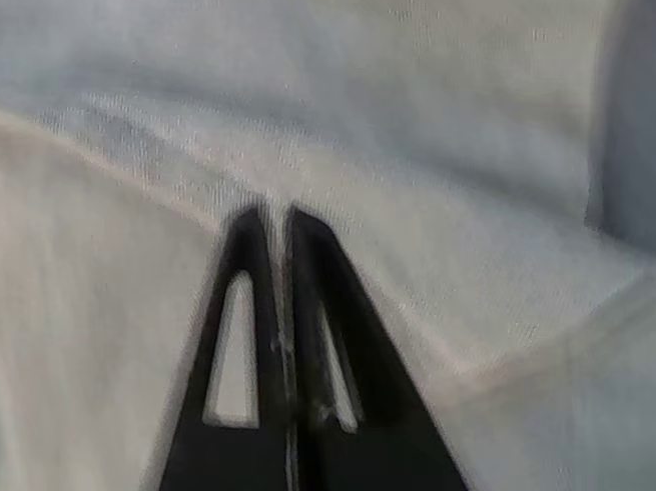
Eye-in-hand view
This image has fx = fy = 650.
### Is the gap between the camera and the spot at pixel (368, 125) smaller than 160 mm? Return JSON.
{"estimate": false}

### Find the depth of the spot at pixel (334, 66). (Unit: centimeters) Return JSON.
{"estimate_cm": 21.1}

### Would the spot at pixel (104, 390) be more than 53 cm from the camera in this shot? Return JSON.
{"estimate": false}

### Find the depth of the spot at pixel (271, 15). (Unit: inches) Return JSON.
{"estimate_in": 8.2}

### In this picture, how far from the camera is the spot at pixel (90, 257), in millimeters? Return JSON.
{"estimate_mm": 238}

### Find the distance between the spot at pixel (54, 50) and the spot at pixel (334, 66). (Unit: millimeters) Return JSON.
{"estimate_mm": 104}

